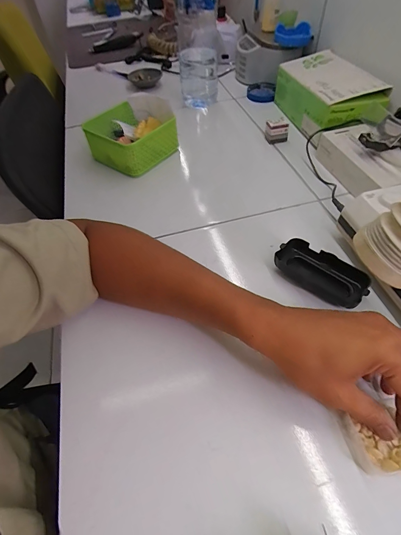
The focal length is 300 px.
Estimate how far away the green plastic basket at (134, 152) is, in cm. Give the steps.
Endpoints: (93, 158), (174, 114)
Actual size ≈ 17.1 cm
Apparent size = √((174 - 93)² + (158 - 114)²) = 92 px
Depth = focal length · actual size / apparent size = 300 · 17.1 / 92 = 55.8 cm
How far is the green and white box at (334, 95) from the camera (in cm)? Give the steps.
Endpoints: (274, 102), (392, 86)
Actual size ≈ 23.6 cm
Apparent size = √((392 - 274)² + (102 - 86)²) = 119 px
Depth = focal length · actual size / apparent size = 300 · 23.6 / 119 = 59.5 cm
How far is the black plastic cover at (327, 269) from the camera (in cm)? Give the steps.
Endpoints: (280, 245), (367, 295)
Actual size ≈ 12.6 cm
Apparent size = √((367 - 280)² + (295 - 245)²) = 100 px
Depth = focal length · actual size / apparent size = 300 · 12.6 / 100 = 37.8 cm
